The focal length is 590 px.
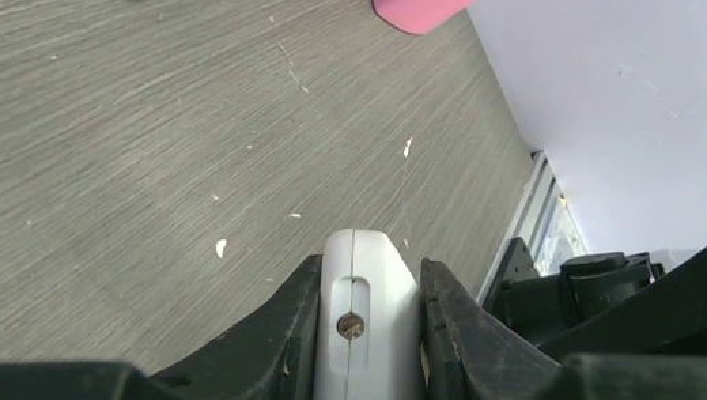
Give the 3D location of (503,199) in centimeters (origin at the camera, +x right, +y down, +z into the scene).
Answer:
(16.8, -0.1, 64.8)

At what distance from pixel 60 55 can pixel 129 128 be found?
0.044m

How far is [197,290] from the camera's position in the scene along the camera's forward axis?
299mm

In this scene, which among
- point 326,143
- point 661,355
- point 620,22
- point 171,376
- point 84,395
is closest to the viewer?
point 84,395

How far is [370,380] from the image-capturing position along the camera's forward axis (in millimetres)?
104

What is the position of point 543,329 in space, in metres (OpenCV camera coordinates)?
(0.171, 0.117, 0.520)

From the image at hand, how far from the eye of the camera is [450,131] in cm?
58.1

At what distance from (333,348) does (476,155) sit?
535 mm

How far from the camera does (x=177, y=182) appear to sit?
306 mm

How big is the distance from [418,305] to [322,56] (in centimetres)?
34.8

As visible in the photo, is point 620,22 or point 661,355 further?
point 620,22

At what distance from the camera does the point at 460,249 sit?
21.02 inches

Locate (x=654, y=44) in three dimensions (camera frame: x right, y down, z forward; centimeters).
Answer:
(35.2, -18.2, 66.5)

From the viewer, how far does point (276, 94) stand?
1.268 ft

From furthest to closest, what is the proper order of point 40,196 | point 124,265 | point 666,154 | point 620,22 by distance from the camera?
point 666,154 → point 620,22 → point 124,265 → point 40,196

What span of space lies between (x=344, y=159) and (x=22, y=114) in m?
0.221

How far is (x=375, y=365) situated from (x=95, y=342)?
0.613ft

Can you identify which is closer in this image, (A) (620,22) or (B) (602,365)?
(B) (602,365)

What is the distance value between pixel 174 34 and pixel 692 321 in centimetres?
28.8

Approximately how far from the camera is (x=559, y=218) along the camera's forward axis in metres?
0.773

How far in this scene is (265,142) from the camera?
0.367 metres

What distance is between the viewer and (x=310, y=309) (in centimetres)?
10.7

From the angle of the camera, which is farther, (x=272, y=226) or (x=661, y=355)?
(x=272, y=226)
